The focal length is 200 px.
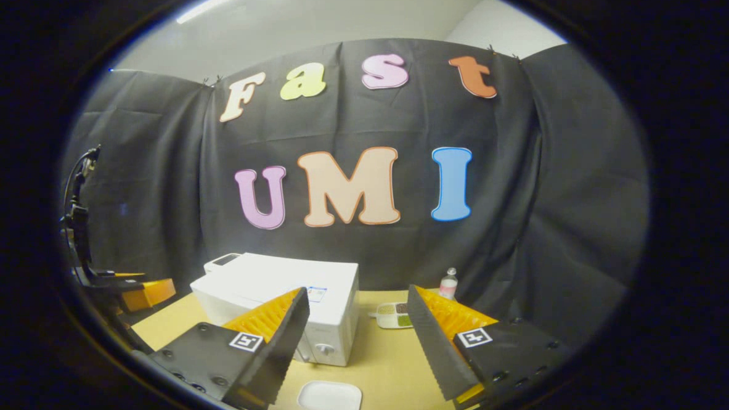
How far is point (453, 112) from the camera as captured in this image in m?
0.613

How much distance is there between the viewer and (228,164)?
0.736 m

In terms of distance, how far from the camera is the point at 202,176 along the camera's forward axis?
0.757 meters

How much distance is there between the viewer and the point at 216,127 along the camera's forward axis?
2.388 feet

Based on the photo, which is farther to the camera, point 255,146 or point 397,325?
point 255,146

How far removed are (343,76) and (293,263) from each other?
2.652ft

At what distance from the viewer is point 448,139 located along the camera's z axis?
62.9cm

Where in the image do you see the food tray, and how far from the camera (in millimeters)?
(395, 315), 573 millimeters

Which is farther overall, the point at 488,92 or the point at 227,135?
the point at 227,135

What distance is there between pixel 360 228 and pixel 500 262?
0.644m

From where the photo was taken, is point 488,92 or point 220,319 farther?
point 488,92

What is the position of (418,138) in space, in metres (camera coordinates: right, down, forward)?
(0.192, -0.264, 0.639)

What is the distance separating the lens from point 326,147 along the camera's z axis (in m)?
0.677

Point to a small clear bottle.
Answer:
(448, 283)

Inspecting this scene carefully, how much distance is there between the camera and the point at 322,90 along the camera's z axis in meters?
0.657

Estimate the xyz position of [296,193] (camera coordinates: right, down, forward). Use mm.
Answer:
(-256, -51, 714)

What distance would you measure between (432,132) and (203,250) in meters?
1.238

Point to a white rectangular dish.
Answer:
(329, 398)

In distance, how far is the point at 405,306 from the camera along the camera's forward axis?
0.619 metres

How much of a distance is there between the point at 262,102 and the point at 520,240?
4.380 feet
